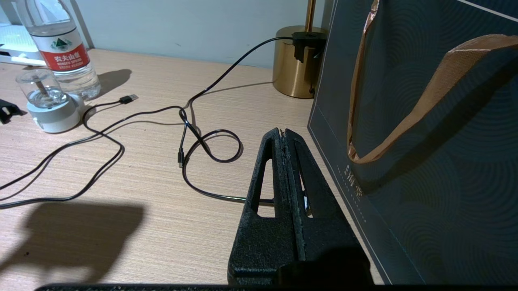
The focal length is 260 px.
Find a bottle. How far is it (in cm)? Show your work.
Pixel: (45, 18)
Endpoints: (42, 56), (79, 35)
Span in the image = √((79 − 42)² + (56 − 35)²) = 43 px
True span ≈ 6.3 cm
Distance from the camera = focal length × true span / span in the image = 260 × 6.3 / 43 = 38.1 cm
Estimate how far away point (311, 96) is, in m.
0.507
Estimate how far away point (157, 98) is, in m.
0.482
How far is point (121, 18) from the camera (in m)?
0.567
